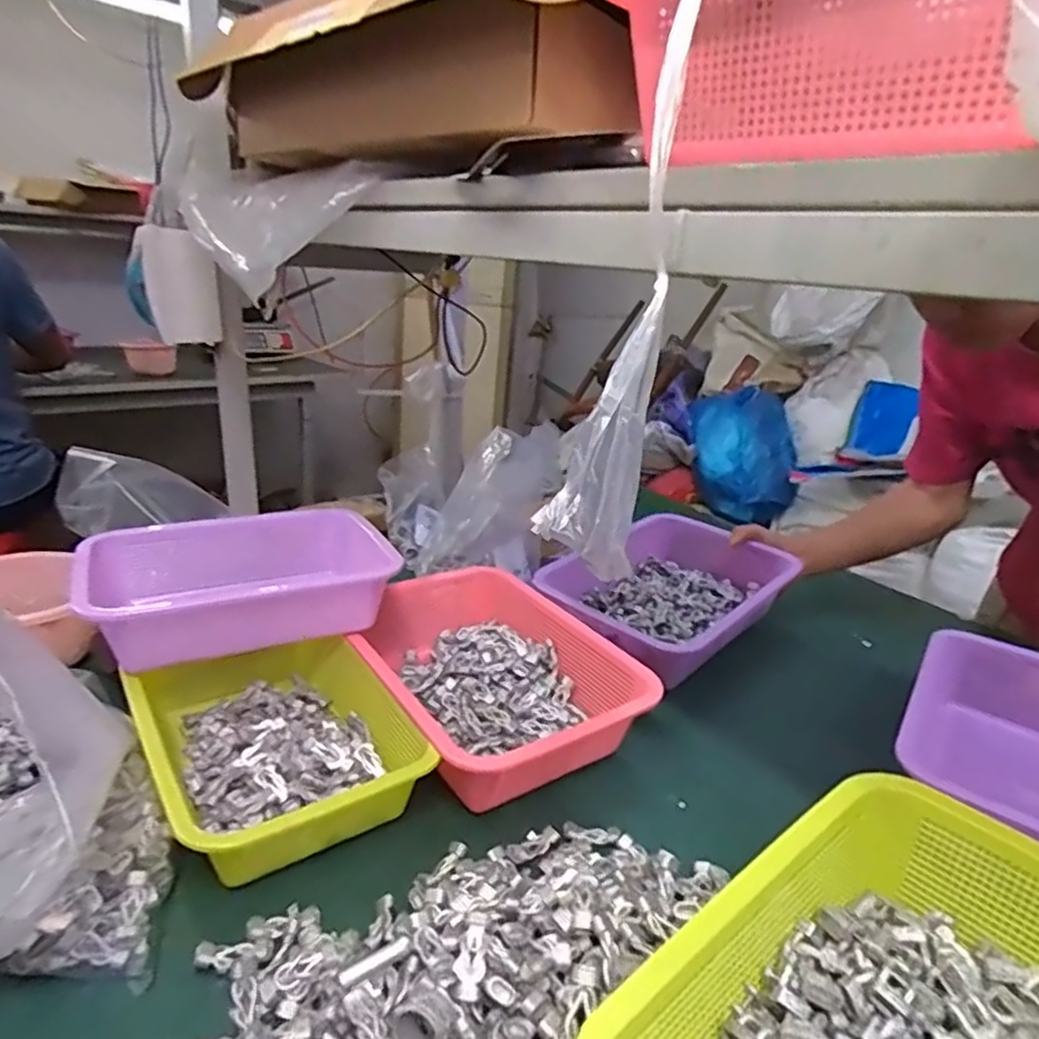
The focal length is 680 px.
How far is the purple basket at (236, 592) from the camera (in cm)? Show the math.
Edges: (75, 611), (397, 550)
True size ≈ 31.6 cm
Size in the image = √((397 − 75)² + (611 − 550)²) = 328 px
Distance = focal length × true size / size in the image = 680 × 31.6 / 328 = 65.5 cm
